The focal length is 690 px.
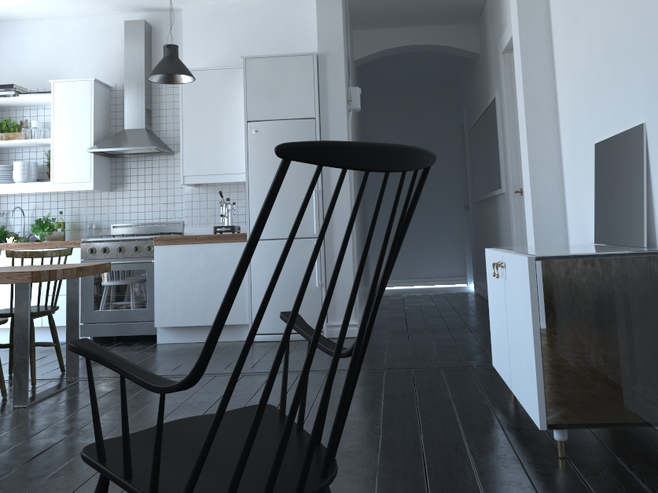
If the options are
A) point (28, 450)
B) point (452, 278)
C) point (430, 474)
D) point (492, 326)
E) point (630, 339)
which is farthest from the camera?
point (452, 278)

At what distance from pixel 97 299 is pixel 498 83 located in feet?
13.3

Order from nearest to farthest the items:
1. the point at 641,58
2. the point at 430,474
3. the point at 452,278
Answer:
the point at 430,474 → the point at 641,58 → the point at 452,278

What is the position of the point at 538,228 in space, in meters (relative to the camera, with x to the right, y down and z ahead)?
(1.27, -0.11, 4.19)

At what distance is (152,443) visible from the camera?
1697 millimetres

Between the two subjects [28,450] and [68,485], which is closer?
[68,485]

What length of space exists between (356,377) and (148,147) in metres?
5.05

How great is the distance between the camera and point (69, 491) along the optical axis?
101 inches

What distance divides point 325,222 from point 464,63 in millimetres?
8296

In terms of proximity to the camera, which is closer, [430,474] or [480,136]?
[430,474]

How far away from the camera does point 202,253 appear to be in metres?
5.83

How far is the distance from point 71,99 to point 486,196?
4.32 metres

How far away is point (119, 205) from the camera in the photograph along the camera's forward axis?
22.1 ft

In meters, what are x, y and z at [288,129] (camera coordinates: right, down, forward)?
(-0.34, -0.97, 5.71)

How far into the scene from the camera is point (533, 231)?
419 cm

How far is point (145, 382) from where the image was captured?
4.61ft

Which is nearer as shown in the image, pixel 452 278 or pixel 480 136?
pixel 480 136

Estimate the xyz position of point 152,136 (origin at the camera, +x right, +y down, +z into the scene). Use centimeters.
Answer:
(-165, -103, 645)

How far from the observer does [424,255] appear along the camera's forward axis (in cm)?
1049

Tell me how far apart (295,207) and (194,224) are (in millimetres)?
1277

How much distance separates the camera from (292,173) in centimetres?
571

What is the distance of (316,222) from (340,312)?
76 cm

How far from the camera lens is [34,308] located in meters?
4.71
